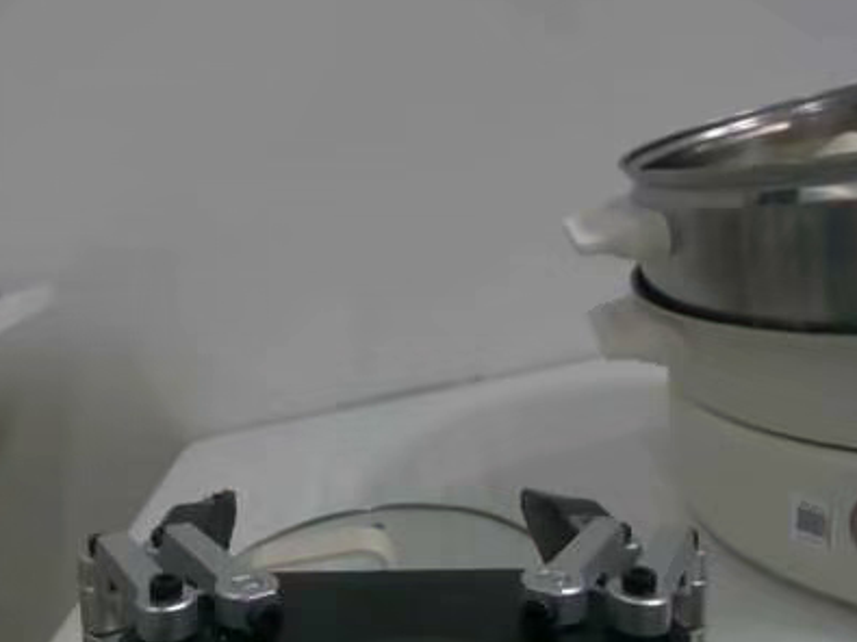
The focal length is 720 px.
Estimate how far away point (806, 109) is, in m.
0.466
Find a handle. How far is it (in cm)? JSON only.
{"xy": [623, 230], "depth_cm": 36.9}
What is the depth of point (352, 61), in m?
0.677
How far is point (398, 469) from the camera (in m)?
0.601
